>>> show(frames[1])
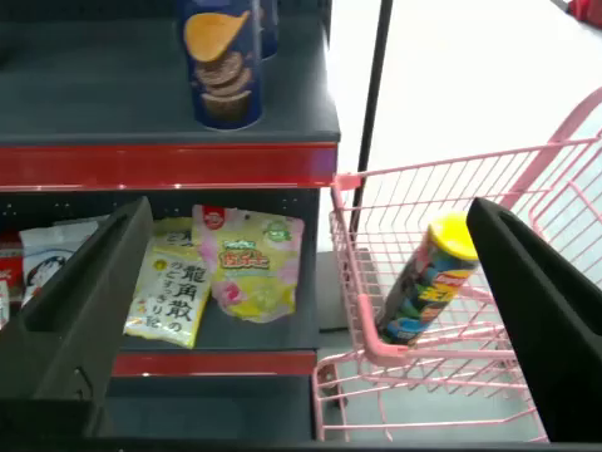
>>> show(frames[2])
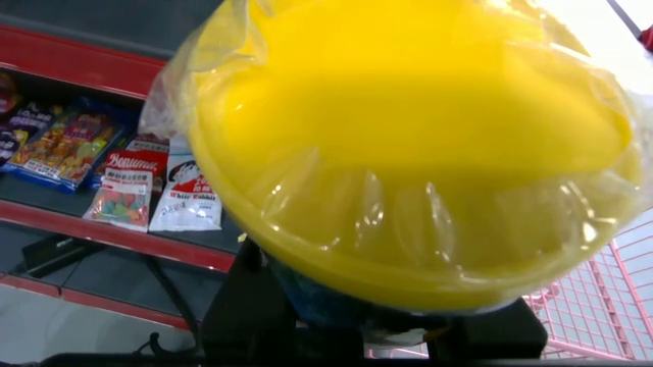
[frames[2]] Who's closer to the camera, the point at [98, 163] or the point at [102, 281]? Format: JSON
{"value": "point at [98, 163]"}

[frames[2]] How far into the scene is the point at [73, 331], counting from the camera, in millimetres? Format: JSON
{"value_mm": 964}

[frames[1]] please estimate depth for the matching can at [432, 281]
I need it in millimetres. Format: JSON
{"value_mm": 477}

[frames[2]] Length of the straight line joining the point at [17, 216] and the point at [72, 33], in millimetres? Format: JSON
{"value_mm": 559}

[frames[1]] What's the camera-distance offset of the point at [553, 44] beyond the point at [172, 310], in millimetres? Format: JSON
{"value_mm": 2119}

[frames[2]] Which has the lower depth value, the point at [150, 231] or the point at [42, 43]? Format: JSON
{"value": "point at [42, 43]"}

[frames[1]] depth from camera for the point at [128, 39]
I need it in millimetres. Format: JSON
{"value_mm": 519}

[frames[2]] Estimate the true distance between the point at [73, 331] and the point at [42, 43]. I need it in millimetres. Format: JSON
{"value_mm": 963}

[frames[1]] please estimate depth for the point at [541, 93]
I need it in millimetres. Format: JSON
{"value_mm": 2411}

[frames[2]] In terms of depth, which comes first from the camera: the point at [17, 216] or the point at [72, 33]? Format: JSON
{"value": "point at [72, 33]"}

